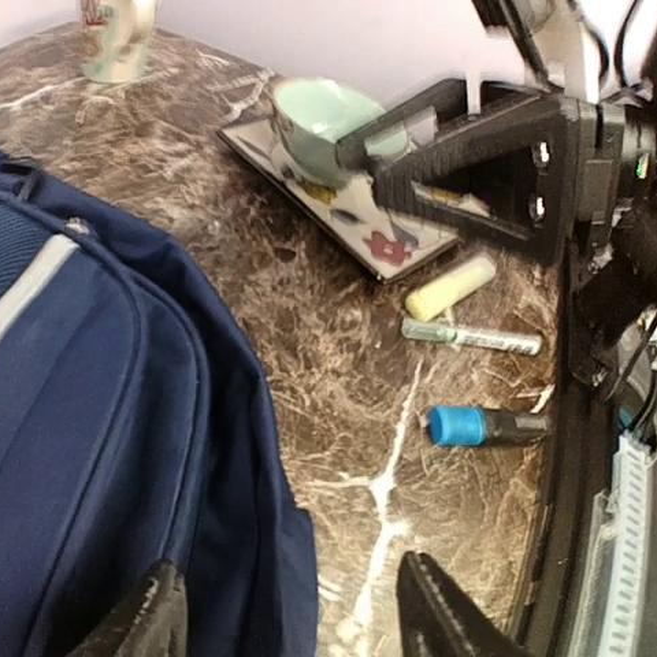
Fingertips to the green bowl at column 316, row 110: how far? Round it.
38 cm.
How far are the pincers' tips from the bag at column 67, row 423? Round it.
8 cm.
